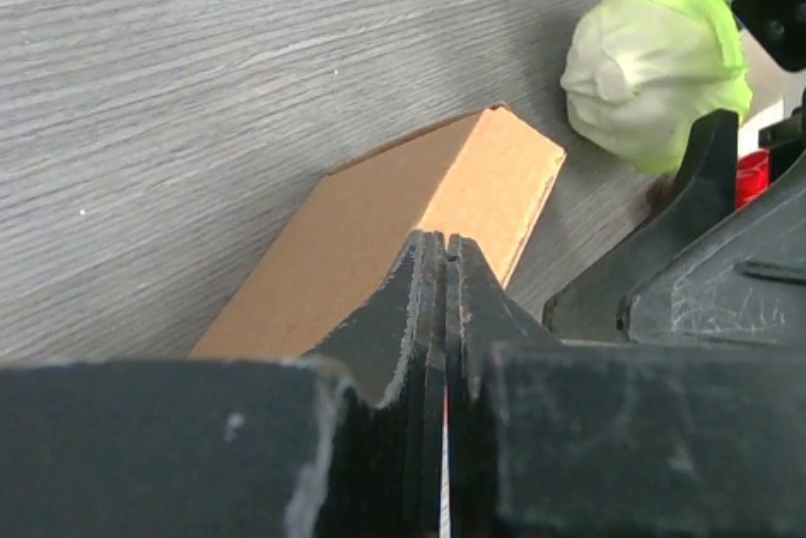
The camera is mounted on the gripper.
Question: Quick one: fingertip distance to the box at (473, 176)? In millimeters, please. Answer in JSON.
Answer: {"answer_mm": 29}

